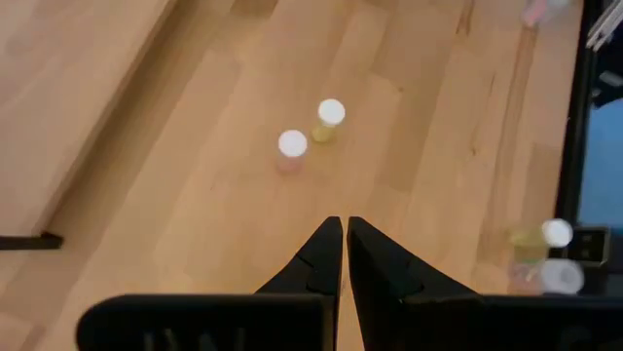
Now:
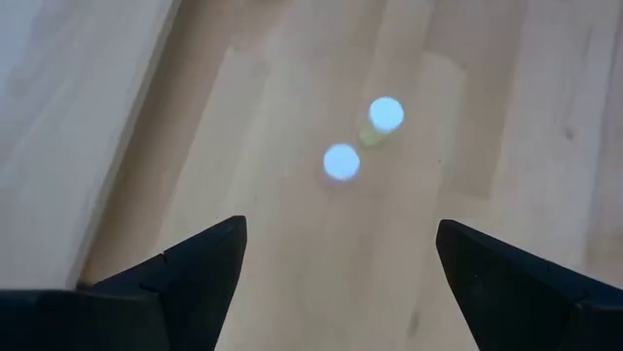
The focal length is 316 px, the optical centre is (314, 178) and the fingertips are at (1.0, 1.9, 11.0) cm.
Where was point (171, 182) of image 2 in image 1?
[143, 153]
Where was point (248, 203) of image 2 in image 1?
[210, 178]
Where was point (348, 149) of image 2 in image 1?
[300, 135]
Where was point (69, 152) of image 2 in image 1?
[58, 108]
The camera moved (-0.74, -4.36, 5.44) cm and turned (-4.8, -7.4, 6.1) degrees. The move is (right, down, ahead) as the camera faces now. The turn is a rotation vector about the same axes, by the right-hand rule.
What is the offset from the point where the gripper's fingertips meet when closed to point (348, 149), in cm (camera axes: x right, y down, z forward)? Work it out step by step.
In image 1: (300, 135)
Lens distortion: small
Without the rotation = (300, 135) rotated by (4.8, 7.4, -6.1) degrees = (335, 107)
Shift in y = 107 - 149 = -42 px
Pixels from centre = 107 - 178 = -71 px
Depth = (focal length * move down - pixels from centre * move ahead) / shift = (316 * (-4.36) - (-71) * 5.44) / (-42) = (-1377.76 - (-386.24)) / (-42) = -991.52 / (-42) = 23.6 cm
Right of the camera = (x - centre x) * depth / focal length = (348 - 314) * 23.6 / 316 = 2.5 cm
Down from the camera = (y - centre y) * depth / focal length = (149 - 178) * 23.6 / 316 = -2.2 cm
Offset = (right, down, depth) - fingertips = (2.5, -2.2, 23.6) - (1.0, 1.9, 11.0) = (1.5, -4.1, 12.6) cm
Would the fingertips close on that exact spot? no
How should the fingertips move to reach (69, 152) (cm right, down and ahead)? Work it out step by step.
In image 1: (58, 108)
Lens distortion: small
Without the rotation = (58, 108) rotated by (4.8, 7.4, -6.1) degrees = (109, 111)
Shift in y = 111 - 152 = -41 px
Pixels from centre = 111 - 178 = -67 px
Depth = (focal length * move down - pixels from centre * move ahead) / shift = (316 * (-4.36) - (-67) * 5.44) / (-41) = (-1377.76 - (-364.48)) / (-41) = -1013.28 / (-41) = 24.7 cm
Right of the camera ~ -19.4 cm
Down from the camera ~ -2.1 cm
Offset = (right, down, depth) - fingertips = (-19.4, -2.1, 24.7) - (1.0, 1.9, 11.0) = (-20.4, -4.0, 13.7) cm
Would the fingertips close on that exact spot? no
